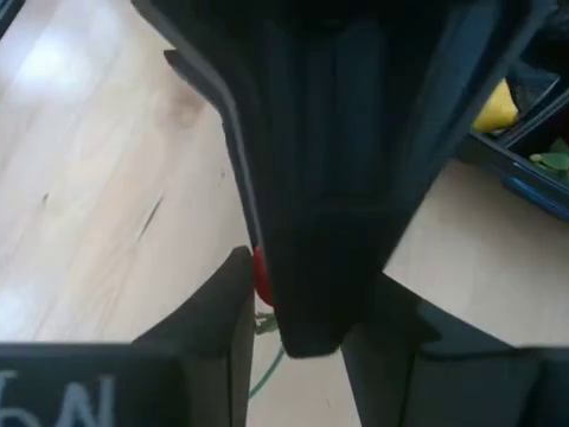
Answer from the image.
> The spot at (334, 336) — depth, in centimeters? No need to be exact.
It's roughly 8cm from the lens.
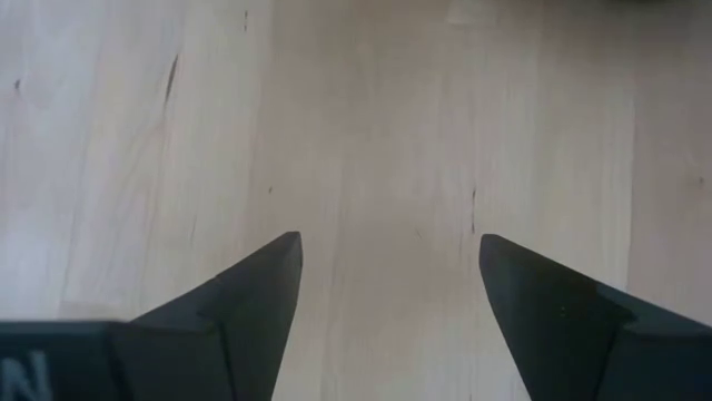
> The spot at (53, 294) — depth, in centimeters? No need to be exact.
It's roughly 18cm from the lens.
